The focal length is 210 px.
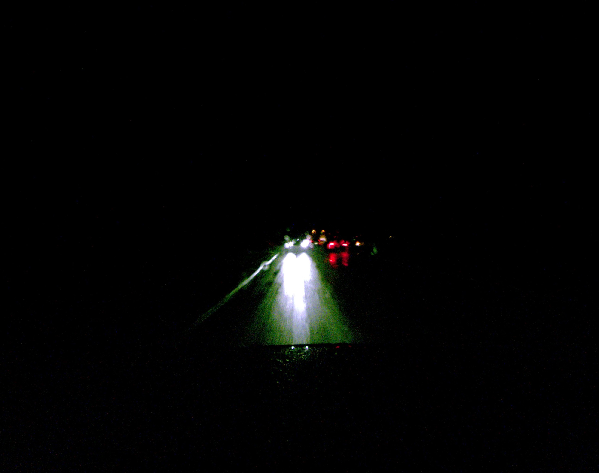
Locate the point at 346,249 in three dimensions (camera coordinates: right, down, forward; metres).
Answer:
(4.16, 0.98, 19.29)

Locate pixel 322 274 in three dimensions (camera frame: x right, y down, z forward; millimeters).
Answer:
(964, 1575, 9260)

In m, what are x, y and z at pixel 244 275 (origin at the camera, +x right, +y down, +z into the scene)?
(-2.30, 1.50, 8.65)

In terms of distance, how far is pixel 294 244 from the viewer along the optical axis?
2352 centimetres

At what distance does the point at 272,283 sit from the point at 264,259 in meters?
6.93

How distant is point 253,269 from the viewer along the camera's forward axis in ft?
33.5

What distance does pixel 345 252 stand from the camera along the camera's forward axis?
21.5 m

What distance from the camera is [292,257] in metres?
16.8

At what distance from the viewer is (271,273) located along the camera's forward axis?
9827mm

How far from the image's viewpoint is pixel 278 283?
773 cm

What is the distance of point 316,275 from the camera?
9076 mm

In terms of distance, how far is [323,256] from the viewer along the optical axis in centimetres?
1821

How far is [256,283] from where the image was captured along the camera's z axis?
777cm

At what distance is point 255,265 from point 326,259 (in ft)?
18.1
